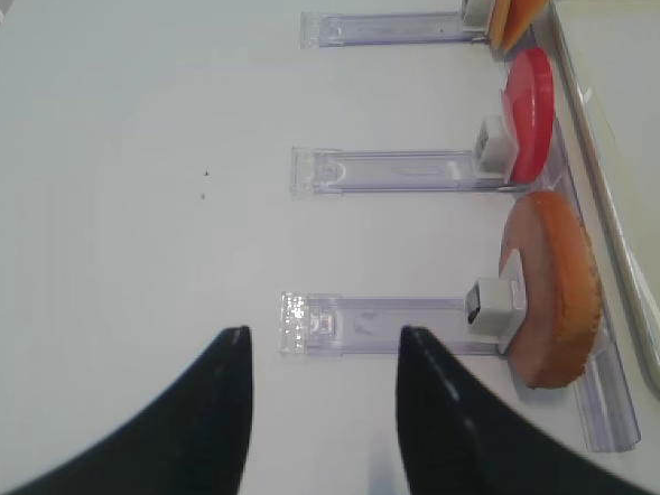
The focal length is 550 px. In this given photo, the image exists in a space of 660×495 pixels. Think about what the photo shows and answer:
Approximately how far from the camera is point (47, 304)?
0.352 m

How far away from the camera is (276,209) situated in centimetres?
37.2

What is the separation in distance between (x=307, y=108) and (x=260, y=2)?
136mm

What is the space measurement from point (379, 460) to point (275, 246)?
14.3 centimetres

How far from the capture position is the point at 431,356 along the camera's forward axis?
0.103 meters

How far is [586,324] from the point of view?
232 millimetres

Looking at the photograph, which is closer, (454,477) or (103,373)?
(454,477)

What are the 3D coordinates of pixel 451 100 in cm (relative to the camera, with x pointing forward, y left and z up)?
(40.9, -9.1, 11.0)

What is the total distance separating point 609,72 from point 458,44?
11.2 cm

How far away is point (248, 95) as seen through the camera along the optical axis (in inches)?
16.84

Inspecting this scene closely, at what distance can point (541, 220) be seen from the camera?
25.4cm

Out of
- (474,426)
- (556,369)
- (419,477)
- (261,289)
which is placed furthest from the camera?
(261,289)

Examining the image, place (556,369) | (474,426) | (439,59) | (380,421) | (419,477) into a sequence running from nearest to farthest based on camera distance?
(474,426)
(419,477)
(556,369)
(380,421)
(439,59)

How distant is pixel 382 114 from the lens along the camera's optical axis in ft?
1.335

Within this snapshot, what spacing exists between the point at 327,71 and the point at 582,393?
29.1 cm

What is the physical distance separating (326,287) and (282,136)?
0.427 feet

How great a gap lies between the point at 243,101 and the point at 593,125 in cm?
25.2

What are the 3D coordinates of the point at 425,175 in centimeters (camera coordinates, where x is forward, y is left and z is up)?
(37.4, -6.5, 4.9)

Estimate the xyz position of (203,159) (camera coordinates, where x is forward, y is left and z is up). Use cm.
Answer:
(39.9, 9.3, 6.5)

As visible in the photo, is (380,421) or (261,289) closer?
(380,421)

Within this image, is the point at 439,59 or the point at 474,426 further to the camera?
the point at 439,59

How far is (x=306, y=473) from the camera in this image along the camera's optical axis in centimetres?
28.9

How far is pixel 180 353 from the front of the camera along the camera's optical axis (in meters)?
0.327
